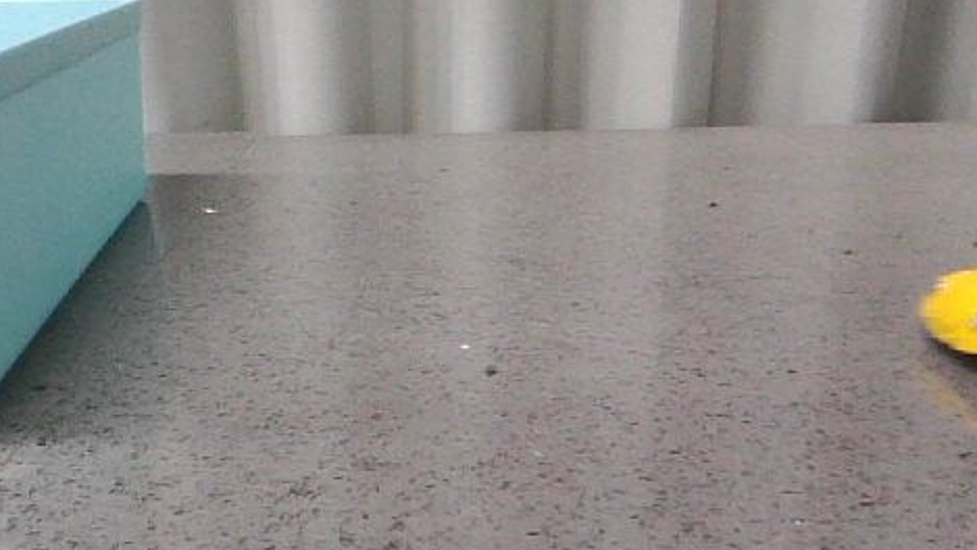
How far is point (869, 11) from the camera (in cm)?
69.7
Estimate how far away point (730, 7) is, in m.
0.769
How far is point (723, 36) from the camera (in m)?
0.780
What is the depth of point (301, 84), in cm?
71.2
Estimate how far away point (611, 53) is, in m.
0.732
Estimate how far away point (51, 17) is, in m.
0.532
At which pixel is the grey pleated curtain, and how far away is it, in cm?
(269, 5), 71.7 cm
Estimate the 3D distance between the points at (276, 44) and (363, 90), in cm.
7.3
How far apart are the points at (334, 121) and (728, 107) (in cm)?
30.6
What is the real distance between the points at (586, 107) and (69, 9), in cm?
38.6
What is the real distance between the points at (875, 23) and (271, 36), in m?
0.418
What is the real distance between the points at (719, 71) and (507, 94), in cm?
18.5
